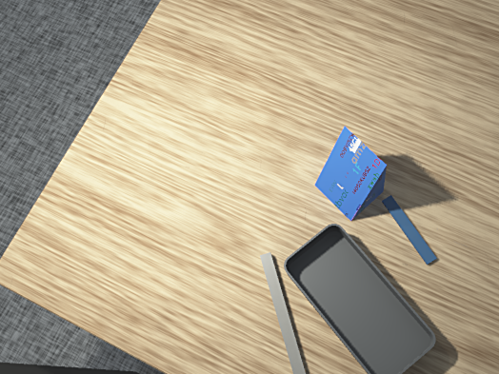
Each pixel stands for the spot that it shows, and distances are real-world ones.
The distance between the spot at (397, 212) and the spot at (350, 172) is 9.9 cm.
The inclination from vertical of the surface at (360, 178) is 32 deg.
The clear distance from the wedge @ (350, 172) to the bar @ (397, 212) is 1.0 cm.
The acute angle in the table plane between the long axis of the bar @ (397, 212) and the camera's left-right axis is 60 deg.
